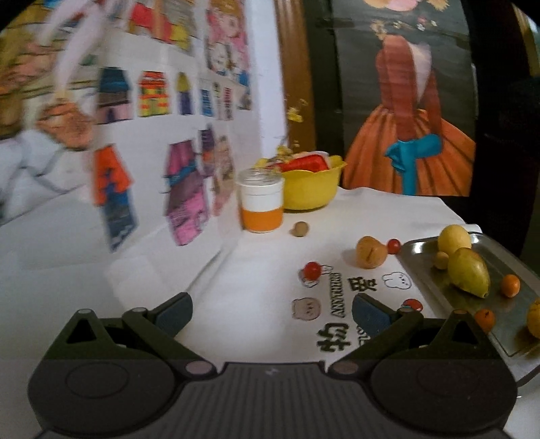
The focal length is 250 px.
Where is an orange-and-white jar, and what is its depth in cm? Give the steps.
Position in the image: (261, 206)
Opposite edges: (260, 168), (260, 232)
Size in the image = 232 - 168 = 64 px
Physical size ~ 12.1 cm
Depth = focal length * physical size / size in the image = 250 * 12.1 / 64 = 47.3 cm
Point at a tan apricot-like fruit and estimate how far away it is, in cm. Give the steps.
Position in the image: (371, 256)
Opposite edges: (363, 268), (377, 239)
Size in the image = sqrt((377 - 363)**2 + (268 - 239)**2) = 32 px
Physical size ~ 4.4 cm
Depth = focal length * physical size / size in the image = 250 * 4.4 / 32 = 34.4 cm
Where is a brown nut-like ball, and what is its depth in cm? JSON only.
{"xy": [300, 230], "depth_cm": 43.5}
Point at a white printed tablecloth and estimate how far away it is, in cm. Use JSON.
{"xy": [256, 270], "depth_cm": 35.4}
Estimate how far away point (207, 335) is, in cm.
24.0
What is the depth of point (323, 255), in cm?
37.8
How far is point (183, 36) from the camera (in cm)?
22.2
